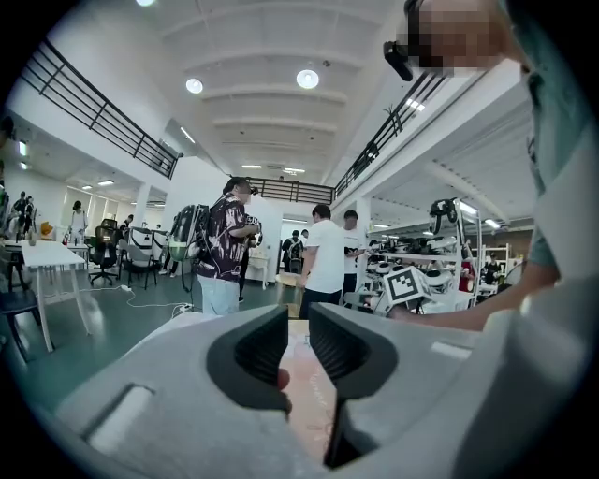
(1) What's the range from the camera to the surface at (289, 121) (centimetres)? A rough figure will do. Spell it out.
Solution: Four hundred forty-six centimetres.
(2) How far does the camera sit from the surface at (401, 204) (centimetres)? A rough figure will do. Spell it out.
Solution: Three hundred thirty-eight centimetres.
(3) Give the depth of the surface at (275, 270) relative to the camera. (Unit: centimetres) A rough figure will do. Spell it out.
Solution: Three hundred fifty-four centimetres.
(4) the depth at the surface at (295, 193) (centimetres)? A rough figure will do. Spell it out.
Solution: Five hundred twenty centimetres.
